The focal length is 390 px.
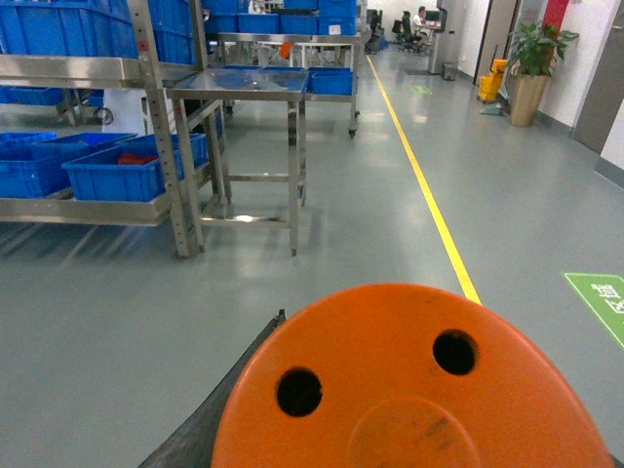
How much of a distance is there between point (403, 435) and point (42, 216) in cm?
201.4

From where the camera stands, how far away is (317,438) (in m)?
0.07

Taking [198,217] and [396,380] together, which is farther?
[198,217]

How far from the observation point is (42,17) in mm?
1296

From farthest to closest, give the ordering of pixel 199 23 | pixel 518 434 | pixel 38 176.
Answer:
pixel 199 23
pixel 38 176
pixel 518 434

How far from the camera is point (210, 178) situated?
2.43 m

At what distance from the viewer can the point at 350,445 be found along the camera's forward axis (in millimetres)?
68

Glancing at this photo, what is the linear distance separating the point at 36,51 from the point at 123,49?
283 millimetres

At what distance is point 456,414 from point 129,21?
1865 mm

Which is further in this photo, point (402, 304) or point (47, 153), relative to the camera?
point (47, 153)

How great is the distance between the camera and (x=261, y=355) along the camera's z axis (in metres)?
0.08

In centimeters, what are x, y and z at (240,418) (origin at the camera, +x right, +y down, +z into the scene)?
(-1.4, 3.2, 7.2)

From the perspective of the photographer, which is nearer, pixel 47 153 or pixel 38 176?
pixel 38 176

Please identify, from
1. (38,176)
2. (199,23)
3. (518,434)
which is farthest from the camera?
(199,23)

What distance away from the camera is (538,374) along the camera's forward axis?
7.2 centimetres

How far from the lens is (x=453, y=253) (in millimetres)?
2062

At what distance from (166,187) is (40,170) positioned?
20.63 inches

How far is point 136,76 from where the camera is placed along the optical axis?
1.45 meters

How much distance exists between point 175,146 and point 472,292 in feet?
5.35

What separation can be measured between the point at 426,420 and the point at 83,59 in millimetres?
1655

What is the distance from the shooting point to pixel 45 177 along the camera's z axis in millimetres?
1696

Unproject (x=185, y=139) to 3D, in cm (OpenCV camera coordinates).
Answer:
(-57.8, -45.0, 169.9)

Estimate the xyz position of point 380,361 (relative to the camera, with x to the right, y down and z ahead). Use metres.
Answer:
(0.012, 0.023, 0.077)
